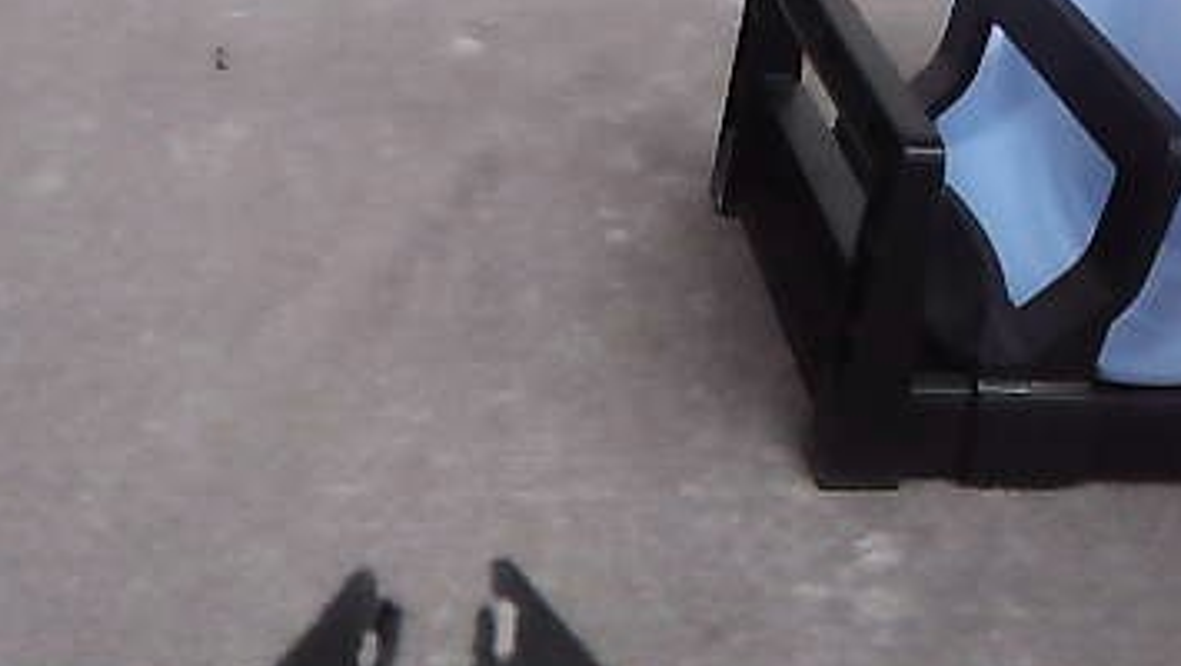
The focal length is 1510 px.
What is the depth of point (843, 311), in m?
0.301
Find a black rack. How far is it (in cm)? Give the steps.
Position in the image: (936, 381)
Opposite edges: (1083, 480), (1087, 17)
Size in pixels = sqrt((1087 - 1083)^2 + (480 - 17)^2) = 463 px
Actual size: about 9.7 cm
Distance from the camera = focal length * actual size / size in pixels = 1510 * 9.7 / 463 = 31.6 cm
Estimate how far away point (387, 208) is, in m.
0.397
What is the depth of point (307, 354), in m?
0.342
